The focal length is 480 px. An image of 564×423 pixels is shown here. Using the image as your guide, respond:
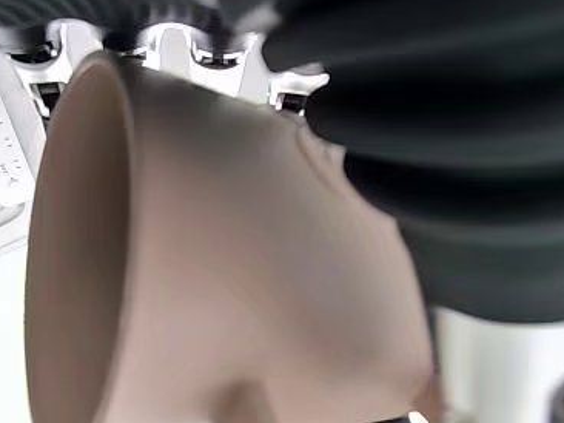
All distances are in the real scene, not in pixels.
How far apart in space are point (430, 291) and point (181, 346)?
0.124 ft

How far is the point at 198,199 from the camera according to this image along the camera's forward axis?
0.260 feet

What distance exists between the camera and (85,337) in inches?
4.24

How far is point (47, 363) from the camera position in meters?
0.10

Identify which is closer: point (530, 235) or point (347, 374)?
point (530, 235)

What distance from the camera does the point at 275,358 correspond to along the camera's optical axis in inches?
2.99

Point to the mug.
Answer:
(224, 304)

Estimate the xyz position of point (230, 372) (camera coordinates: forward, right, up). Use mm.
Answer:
(73, -8, -26)

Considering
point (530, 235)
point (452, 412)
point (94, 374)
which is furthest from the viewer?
point (94, 374)

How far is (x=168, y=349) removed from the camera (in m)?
0.07

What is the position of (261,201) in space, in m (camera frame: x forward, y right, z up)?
(0.085, -0.004, 0.002)

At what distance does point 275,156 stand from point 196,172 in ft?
0.06

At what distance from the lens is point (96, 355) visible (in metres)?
0.10

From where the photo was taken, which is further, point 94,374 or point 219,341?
point 94,374

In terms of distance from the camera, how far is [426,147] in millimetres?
57

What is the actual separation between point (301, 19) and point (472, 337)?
0.05 m

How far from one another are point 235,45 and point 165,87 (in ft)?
0.14

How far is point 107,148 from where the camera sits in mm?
104
